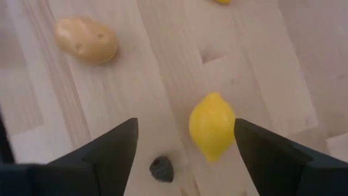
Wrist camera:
(1) How far left or right of the fingertips is the dark berry seen at 162,169?
Solution: Left by 21 millimetres
(2) How far ahead, along the approach direction, is the dark berry seen at 162,169 from the gripper fingers?
Solution: Roughly 38 millimetres
